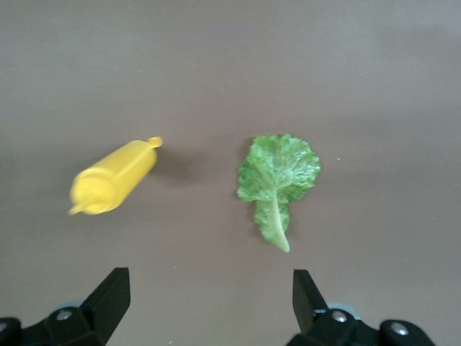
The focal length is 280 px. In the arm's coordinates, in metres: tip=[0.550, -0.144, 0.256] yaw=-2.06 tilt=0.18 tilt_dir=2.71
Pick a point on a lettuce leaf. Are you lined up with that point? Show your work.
Lettuce leaf: pixel (281, 167)
Where the gripper would land: (221, 164)
Offset right in the image ≈ 0.085 m
Offset up in the image ≈ -0.002 m
Image right, in the arm's axes = (cos(yaw), sin(yaw)) = (cos(-2.06), sin(-2.06)) = (-0.470, -0.883)
Image up, in the arm's axes = (-sin(yaw), cos(yaw)) = (0.883, -0.470)
Move = offset right × image right + offset up × image up = 0.085 × (-0.470, -0.883) + (-0.002) × (0.883, -0.470) = (-0.042, -0.074) m
New position = tip + move = (0.550, -0.144) + (-0.042, -0.074) = (0.508, -0.218) m
Length of the move = √((-0.042)² + (-0.074)²) = 0.085 m
Lined up (within 0.02 m)? 0.085 ≥ 0.02, so no
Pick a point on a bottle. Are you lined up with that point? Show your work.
Bottle: pixel (101, 187)
Where the gripper would land: (221, 164)
Offset right in the image ≈ -0.109 m
Offset up in the image ≈ 0.019 m (measured parallel to the ground, though from here the point appears below the landing spot)
Image right, in the arm's axes = (cos(yaw), sin(yaw)) = (cos(-2.06), sin(-2.06)) = (-0.470, -0.883)
Image up, in the arm's axes = (-sin(yaw), cos(yaw)) = (0.883, -0.470)
Move = offset right × image right + offset up × image up = -0.109 × (-0.470, -0.883) + 0.019 × (0.883, -0.470) = (0.068, 0.087) m
New position = tip + move = (0.550, -0.144) + (0.068, 0.087) = (0.618, -0.057) m
Length of the move = √(0.068² + 0.087²) = 0.110 m
Lined up (within 0.02 m)? 0.110 ≥ 0.02, so no
